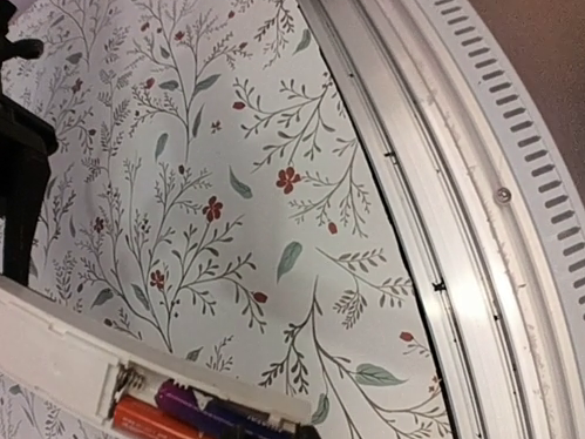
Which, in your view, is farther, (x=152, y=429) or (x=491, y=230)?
(x=491, y=230)

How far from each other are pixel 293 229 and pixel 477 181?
0.130m

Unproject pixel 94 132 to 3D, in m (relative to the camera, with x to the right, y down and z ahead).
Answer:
(-0.200, -0.091, 0.367)

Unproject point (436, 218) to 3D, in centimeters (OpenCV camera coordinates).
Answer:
(9.4, -0.1, 25.0)

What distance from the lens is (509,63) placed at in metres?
0.251

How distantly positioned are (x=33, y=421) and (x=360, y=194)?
0.402m

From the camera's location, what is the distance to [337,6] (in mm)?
306

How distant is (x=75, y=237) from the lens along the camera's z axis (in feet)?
1.140

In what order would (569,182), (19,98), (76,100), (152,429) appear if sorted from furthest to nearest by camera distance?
(19,98), (76,100), (569,182), (152,429)

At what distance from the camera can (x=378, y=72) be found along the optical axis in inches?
11.12

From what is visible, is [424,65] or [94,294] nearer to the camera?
[424,65]

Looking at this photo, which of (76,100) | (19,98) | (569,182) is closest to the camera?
(569,182)

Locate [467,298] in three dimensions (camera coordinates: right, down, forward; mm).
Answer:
(111, 49, 234)

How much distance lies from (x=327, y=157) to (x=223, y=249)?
10.2 centimetres

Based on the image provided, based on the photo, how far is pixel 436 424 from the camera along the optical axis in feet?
0.730

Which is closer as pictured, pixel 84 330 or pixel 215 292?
pixel 84 330

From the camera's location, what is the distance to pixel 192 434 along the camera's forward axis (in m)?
0.102

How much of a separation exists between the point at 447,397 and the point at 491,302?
67 millimetres

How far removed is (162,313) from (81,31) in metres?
0.373

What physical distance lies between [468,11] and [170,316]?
33.8 cm

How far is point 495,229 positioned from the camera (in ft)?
0.772

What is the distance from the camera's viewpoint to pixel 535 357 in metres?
0.211

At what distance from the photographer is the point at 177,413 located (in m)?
0.102
